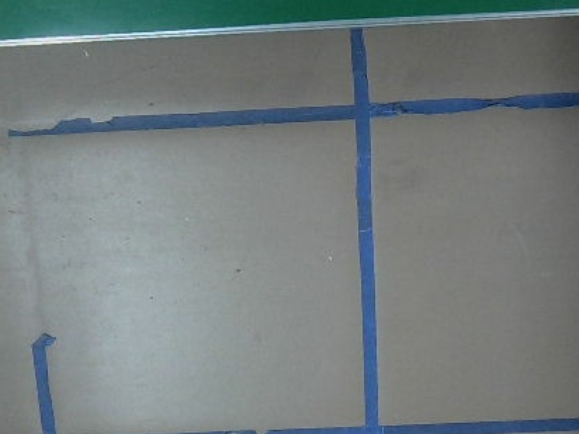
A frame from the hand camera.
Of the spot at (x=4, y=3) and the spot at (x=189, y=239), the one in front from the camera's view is the spot at (x=4, y=3).
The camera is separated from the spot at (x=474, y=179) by 0.455 m.
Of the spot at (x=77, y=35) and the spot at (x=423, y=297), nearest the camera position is the spot at (x=77, y=35).
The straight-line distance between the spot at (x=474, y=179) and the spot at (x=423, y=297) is 0.093 m.
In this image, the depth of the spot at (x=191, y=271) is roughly 0.477 m.
